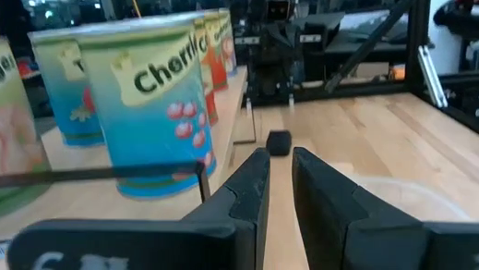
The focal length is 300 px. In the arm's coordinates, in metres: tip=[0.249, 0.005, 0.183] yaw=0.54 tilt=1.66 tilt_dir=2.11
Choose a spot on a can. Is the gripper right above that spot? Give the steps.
Can: pixel (140, 55)
Going straight down, the gripper lands: below the picture
Error right in the picture ~ -0.063 m
Error up in the picture ~ 0.049 m
Picture right, in the arm's axes = (cos(yaw), sin(yaw)) = (cos(0.54), sin(0.54)) = (0.858, 0.514)
Picture up, in the arm's axes = (-sin(yaw), cos(yaw)) = (-0.514, 0.858)
Move = error right * picture right + error up * picture up = -0.063 * (0.858, 0.514) + 0.049 * (-0.514, 0.858) = (-0.079, 0.010) m
Goal = tip + move = (0.249, 0.005) + (-0.079, 0.010) = (0.170, 0.015) m
Distance to move = sqrt((-0.079)**2 + 0.010**2) = 0.080 m
Lined up (within 0.02 m)? 0.080 >= 0.02, so no
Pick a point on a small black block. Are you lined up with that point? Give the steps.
Small black block: pixel (280, 136)
Going straight down, the gripper lands: below the picture
Error right in the picture ~ 0.027 m
Error up in the picture ~ 0.401 m
Picture right, in the arm's axes = (cos(yaw), sin(yaw)) = (cos(0.54), sin(0.54)) = (0.858, 0.514)
Picture up, in the arm's axes = (-sin(yaw), cos(yaw)) = (-0.514, 0.858)
Move = error right * picture right + error up * picture up = 0.027 * (0.858, 0.514) + 0.401 * (-0.514, 0.858) = (-0.183, 0.358) m
Goal = tip + move = (0.249, 0.005) + (-0.183, 0.358) = (0.066, 0.363) m
Distance to move = sqrt((-0.183)**2 + 0.358**2) = 0.402 m
Lined up (within 0.02 m)? 0.402 >= 0.02, so no
